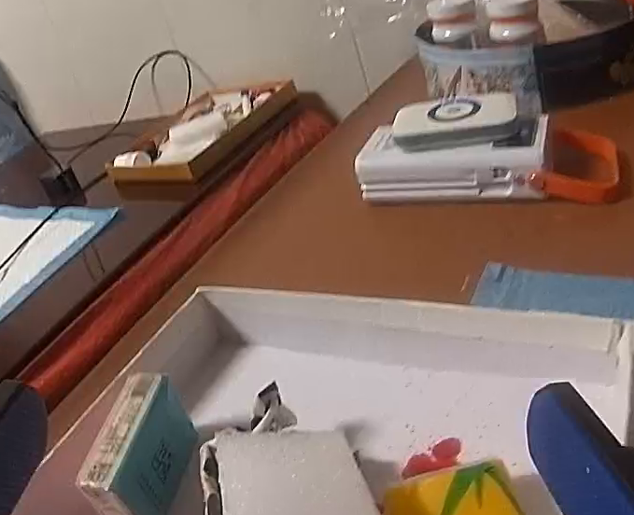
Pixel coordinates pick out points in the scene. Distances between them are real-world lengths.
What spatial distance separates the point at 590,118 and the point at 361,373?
0.333 metres

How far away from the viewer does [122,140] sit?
1.087 metres

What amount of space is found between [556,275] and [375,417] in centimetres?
14.0

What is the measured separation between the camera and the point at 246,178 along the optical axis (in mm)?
809

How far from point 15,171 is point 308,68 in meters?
0.737

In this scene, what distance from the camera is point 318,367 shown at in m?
0.329

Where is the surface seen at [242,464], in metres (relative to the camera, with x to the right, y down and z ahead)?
(-0.028, 0.081, 0.214)

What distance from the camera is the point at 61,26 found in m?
1.189

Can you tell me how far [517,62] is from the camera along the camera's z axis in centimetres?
48.3

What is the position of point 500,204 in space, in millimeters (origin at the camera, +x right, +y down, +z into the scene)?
(135, -37, 409)

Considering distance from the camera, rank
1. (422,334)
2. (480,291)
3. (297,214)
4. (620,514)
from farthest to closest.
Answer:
(297,214), (480,291), (422,334), (620,514)

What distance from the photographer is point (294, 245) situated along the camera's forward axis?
17.48 inches

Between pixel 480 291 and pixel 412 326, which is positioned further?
pixel 480 291

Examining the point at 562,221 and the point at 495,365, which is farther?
the point at 562,221

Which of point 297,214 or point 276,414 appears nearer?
point 276,414

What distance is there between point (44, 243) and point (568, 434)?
0.813m

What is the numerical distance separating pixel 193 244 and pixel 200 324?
371 millimetres

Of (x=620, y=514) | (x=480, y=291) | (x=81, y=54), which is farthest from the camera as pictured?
(x=81, y=54)

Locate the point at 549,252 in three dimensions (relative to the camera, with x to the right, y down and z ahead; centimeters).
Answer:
(14.9, -0.2, 34.9)

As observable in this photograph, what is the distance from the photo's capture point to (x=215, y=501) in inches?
9.04

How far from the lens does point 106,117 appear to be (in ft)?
4.315

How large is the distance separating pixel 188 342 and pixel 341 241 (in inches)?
5.65

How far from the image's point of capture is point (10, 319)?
0.620 metres
